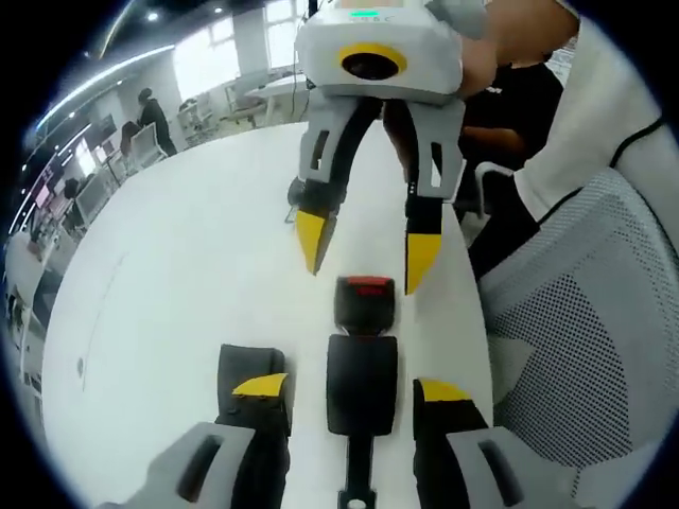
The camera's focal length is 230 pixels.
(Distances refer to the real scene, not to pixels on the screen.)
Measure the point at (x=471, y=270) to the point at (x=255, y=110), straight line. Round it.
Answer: 314 cm
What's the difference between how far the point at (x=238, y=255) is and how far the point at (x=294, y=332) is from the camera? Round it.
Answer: My estimate is 5 cm.
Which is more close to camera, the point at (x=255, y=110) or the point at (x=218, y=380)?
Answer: That would be the point at (x=218, y=380).
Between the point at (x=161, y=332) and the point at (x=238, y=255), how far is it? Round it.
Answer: Estimated: 13 cm.
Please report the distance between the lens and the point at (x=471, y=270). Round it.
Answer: Estimated at 22 cm.
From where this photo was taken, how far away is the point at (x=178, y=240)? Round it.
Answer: Its depth is about 26 cm.
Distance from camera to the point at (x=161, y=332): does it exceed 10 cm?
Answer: Yes
